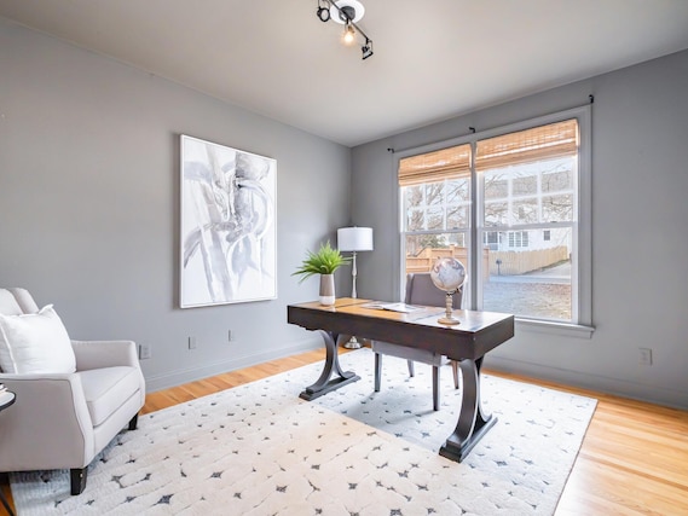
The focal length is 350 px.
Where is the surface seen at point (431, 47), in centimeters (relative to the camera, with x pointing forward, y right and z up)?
(251, 62, 151)

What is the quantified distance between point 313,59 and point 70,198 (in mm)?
2051

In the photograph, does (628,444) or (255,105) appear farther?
(255,105)

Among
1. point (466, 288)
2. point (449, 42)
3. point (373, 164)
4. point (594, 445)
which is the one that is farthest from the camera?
point (373, 164)

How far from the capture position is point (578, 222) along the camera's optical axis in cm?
307

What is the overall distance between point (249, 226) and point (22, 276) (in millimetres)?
1767

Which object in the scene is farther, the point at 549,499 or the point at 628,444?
the point at 628,444

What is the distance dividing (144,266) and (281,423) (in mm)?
1663

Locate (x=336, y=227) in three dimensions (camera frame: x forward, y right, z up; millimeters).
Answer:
(4523, -104, 396)

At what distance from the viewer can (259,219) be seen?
3522 mm

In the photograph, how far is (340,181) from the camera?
4.58 meters

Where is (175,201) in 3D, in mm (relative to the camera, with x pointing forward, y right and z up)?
(2936, -1465, 494)

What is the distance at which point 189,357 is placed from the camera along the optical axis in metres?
3.01

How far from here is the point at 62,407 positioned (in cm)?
149

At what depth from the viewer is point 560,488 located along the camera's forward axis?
168 centimetres

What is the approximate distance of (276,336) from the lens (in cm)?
376

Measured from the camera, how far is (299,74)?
2843mm

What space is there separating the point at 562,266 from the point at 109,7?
391 cm

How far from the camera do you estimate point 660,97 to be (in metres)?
2.71

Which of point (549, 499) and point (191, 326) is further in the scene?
point (191, 326)

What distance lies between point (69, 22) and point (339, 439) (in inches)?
124

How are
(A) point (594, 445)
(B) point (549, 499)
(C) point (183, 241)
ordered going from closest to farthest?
(B) point (549, 499) < (A) point (594, 445) < (C) point (183, 241)

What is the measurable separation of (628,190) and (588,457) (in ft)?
6.77
